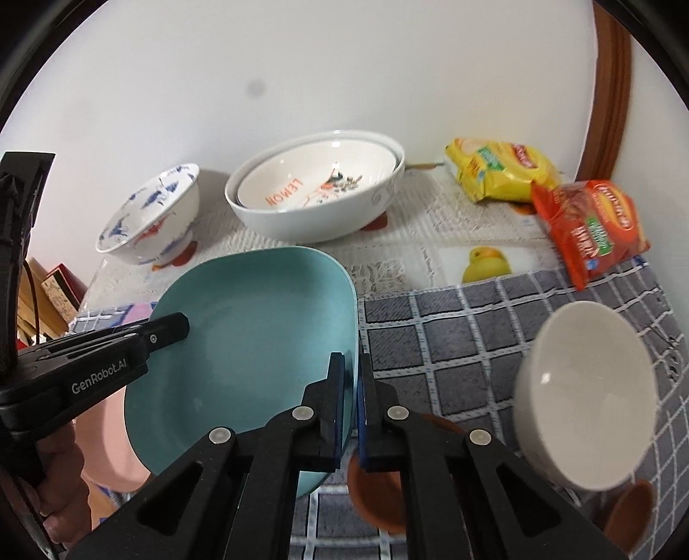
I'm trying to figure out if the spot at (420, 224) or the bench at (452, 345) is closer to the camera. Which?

The bench at (452, 345).

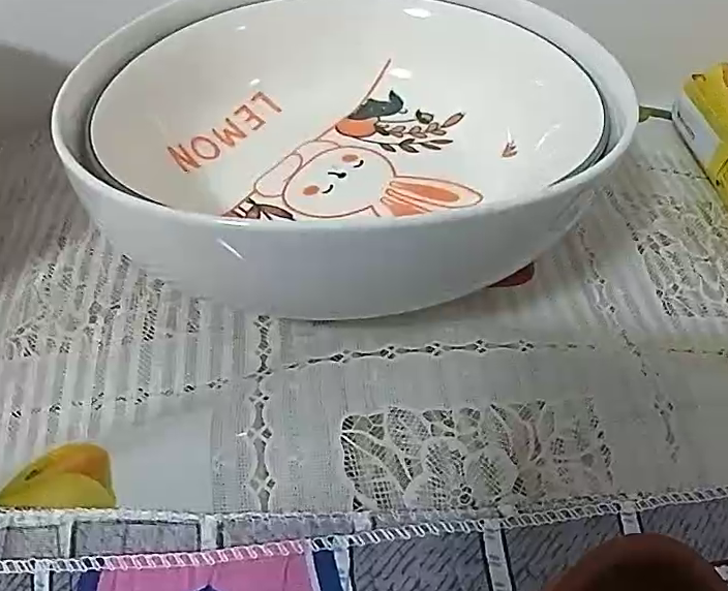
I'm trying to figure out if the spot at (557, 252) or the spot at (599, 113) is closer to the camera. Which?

The spot at (599, 113).

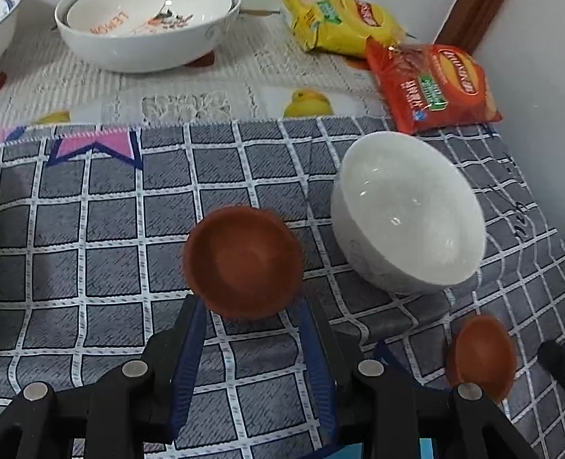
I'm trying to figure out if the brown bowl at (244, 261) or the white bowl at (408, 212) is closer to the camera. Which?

The brown bowl.

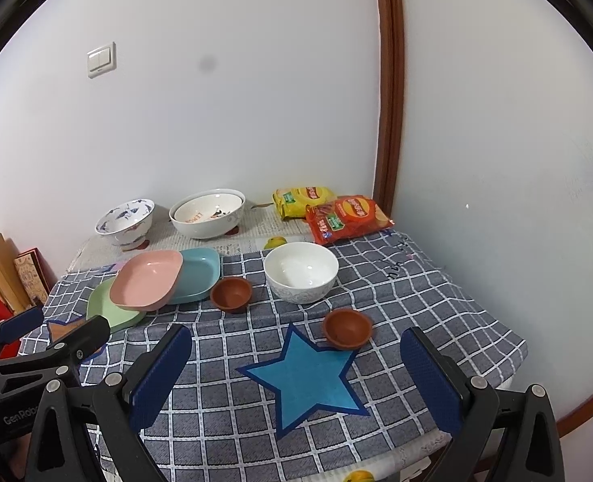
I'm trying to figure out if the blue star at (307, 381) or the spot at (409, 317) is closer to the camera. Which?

The blue star at (307, 381).

